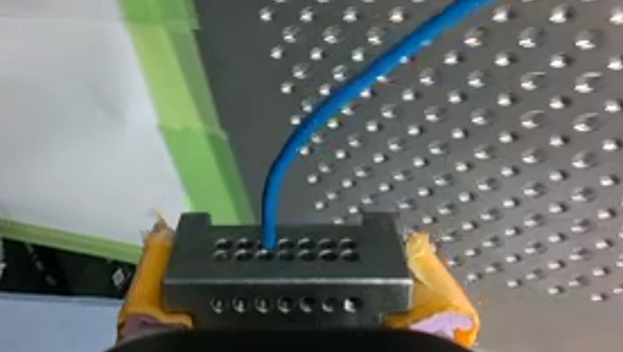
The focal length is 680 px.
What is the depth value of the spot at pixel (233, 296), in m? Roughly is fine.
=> 0.11
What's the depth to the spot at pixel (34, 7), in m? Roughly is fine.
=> 0.36
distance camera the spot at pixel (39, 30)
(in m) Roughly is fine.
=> 0.37
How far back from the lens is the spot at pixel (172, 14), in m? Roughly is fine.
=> 0.32
